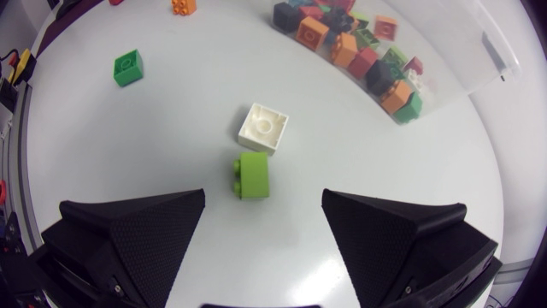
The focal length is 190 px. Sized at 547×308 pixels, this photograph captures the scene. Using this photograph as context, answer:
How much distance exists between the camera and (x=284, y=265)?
139 millimetres

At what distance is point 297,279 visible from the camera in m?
0.135

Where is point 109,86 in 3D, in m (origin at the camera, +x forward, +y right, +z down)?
(0.173, -0.190, -0.070)

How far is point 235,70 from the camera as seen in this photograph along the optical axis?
198mm

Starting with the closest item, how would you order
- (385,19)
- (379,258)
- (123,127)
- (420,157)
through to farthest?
(379,258) → (385,19) → (123,127) → (420,157)

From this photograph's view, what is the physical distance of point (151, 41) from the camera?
20.2cm

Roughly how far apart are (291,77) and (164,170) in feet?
0.522

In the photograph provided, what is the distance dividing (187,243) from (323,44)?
0.232 meters

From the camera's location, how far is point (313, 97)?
19.8 cm

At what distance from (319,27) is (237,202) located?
0.655ft

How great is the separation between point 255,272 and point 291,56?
23.0 cm

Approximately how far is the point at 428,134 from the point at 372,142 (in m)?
0.125

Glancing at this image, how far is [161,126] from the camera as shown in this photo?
0.166m

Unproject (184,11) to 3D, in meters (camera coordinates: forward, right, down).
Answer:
(0.217, -0.119, -0.193)

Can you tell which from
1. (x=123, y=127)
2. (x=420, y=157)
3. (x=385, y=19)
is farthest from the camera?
(x=420, y=157)

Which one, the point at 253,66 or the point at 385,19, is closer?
the point at 385,19

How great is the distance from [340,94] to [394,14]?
112 millimetres

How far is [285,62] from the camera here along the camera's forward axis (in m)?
0.210

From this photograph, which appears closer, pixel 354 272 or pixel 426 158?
pixel 354 272

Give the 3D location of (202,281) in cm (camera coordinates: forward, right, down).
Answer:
(12.5, -5.2, 11.3)

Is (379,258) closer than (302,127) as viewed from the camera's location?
Yes

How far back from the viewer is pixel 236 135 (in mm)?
172

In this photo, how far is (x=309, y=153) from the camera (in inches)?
6.93
